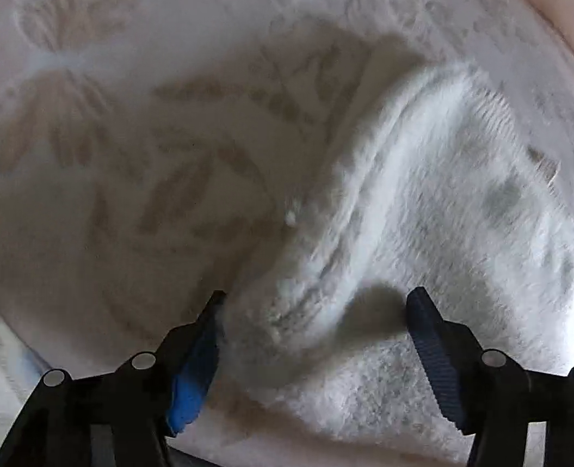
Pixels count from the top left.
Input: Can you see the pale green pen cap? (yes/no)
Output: no
Input: Range to the white fluffy garment at (455, 200)? If something is missing from the image, reply "can't see it".
Output: roughly 150 mm
Input: distance from camera to the spot at (320, 26)?
Output: roughly 178 mm
Input: Give an estimate of the distance between the spot at (446, 48) and the spot at (153, 248).
Output: roughly 286 mm
